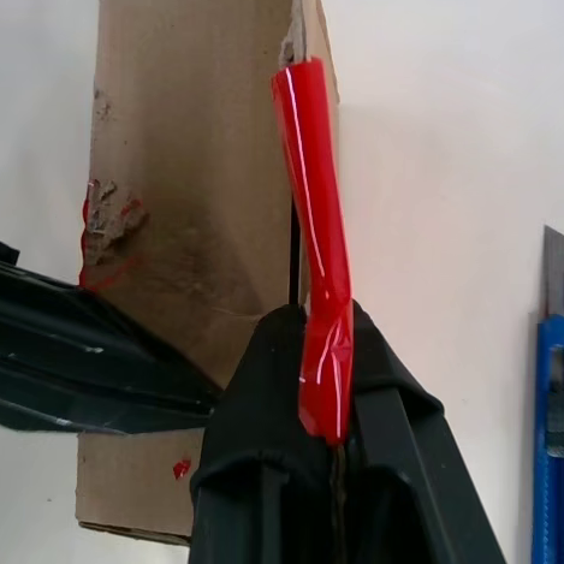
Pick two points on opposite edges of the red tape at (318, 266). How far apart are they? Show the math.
Actual span ≈ 5.0 cm
Endpoints: (302, 61), (333, 445)
Span in the image = sqrt((333 - 302)^2 + (445 - 61)^2) = 385 px
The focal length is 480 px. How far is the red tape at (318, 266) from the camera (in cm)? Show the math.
Distance from the camera = focal length * actual span / span in the image = 480 * 5.0 / 385 = 6.2 cm
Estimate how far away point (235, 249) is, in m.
0.116
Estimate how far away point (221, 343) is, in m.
0.111
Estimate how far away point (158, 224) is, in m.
0.122
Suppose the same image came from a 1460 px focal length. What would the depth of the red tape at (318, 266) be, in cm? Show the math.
Distance from the camera = focal length * actual span / span in the image = 1460 * 5.0 / 385 = 19.0 cm
